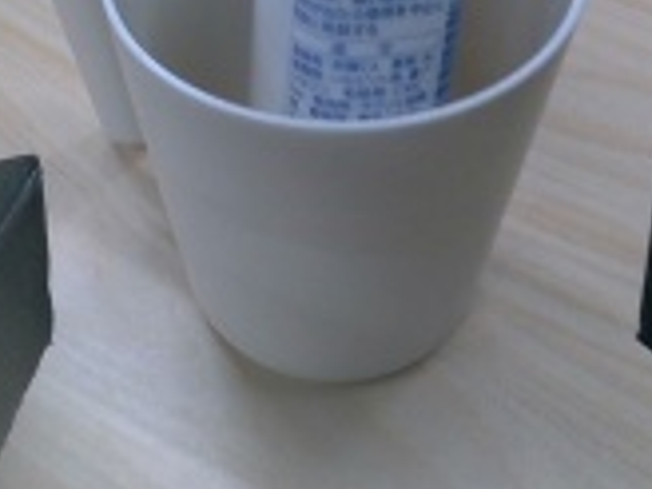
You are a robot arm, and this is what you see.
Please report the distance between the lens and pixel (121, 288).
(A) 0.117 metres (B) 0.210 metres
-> (B) 0.210 metres
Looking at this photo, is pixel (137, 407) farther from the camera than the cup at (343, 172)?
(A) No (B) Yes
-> (B) Yes
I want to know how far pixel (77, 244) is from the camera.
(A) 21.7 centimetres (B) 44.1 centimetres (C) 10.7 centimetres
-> (A) 21.7 centimetres
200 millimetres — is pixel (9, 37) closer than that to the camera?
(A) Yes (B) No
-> (B) No
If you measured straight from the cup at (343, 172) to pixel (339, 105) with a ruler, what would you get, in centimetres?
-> 1.5 centimetres
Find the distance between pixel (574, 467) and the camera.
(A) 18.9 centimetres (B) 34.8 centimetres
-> (A) 18.9 centimetres
